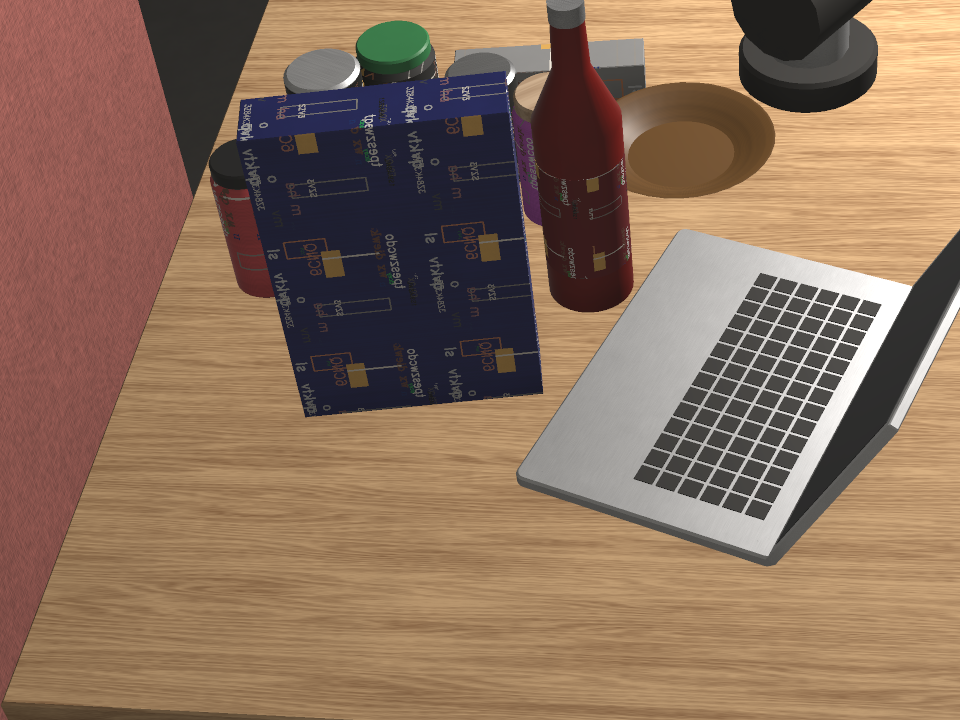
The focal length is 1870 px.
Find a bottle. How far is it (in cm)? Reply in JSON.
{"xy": [581, 173], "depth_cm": 154.8}
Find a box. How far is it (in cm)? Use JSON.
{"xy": [395, 242], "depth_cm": 146.8}
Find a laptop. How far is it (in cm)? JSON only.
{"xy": [743, 393], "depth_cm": 154.7}
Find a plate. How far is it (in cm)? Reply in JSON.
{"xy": [692, 139], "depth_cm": 181.0}
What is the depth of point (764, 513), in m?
1.452
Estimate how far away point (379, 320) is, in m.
1.525
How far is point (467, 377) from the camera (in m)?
1.573
